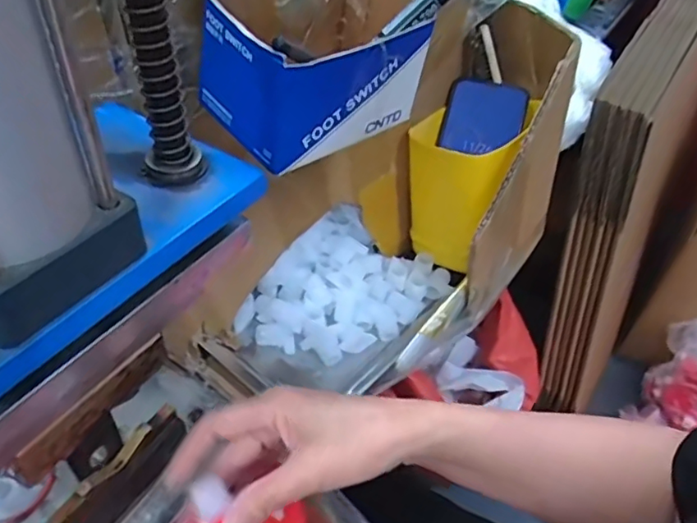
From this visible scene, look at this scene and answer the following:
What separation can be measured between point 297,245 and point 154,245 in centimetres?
25.4

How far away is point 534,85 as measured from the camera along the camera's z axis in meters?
0.582

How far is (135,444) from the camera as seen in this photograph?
1.288 ft

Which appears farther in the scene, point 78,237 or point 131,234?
point 131,234

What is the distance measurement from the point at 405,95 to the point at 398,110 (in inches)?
0.40

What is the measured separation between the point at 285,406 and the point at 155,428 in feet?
0.405

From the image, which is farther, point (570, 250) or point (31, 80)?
point (570, 250)

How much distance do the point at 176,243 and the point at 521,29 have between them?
0.434 m

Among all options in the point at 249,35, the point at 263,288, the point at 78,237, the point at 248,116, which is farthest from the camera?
the point at 263,288

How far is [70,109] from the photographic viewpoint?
215mm

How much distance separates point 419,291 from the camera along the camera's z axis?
0.549 meters

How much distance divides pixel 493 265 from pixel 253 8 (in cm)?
29.7

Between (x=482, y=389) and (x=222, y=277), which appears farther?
(x=482, y=389)

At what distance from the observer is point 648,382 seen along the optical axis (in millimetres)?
1287

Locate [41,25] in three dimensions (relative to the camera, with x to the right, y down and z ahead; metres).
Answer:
(-0.099, -0.076, 0.193)

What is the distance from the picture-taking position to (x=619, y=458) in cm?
35.8

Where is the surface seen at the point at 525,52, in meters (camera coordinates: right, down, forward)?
(0.173, -0.205, 0.571)

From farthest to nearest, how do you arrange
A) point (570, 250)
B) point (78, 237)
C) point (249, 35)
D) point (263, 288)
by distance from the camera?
point (570, 250) → point (263, 288) → point (249, 35) → point (78, 237)

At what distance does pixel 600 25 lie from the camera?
1123 mm

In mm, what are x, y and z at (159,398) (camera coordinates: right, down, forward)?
(-157, 115, 485)

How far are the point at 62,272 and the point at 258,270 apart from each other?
26.7 cm

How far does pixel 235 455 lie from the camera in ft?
1.135

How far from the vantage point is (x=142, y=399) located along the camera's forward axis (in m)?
0.486
